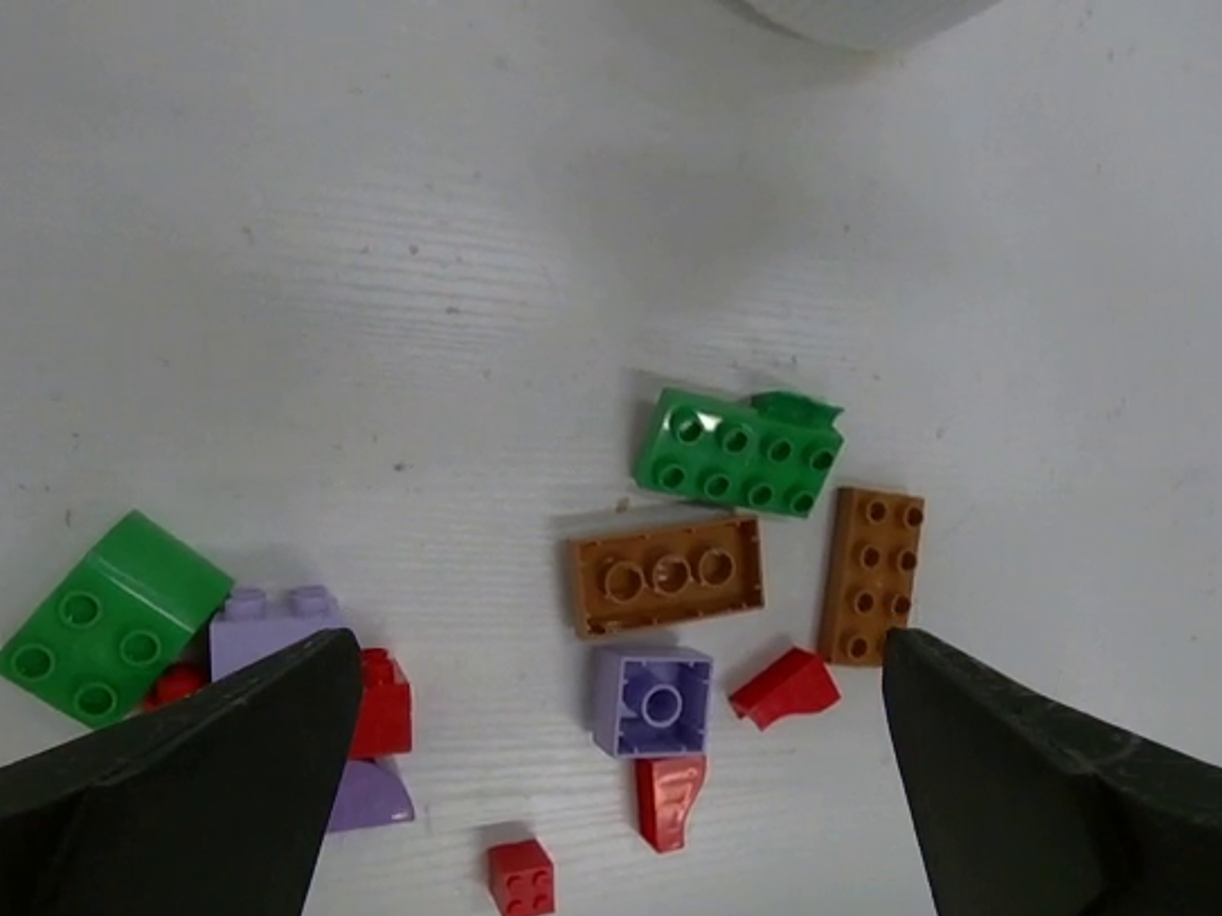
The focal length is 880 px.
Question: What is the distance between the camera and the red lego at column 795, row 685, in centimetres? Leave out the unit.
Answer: 29.8

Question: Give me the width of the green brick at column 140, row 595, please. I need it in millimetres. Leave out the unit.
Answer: 31

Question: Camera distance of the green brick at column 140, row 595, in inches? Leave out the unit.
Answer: 8.5

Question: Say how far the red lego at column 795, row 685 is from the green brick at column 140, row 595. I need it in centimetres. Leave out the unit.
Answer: 19.6

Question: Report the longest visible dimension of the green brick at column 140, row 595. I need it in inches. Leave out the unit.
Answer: 1.9

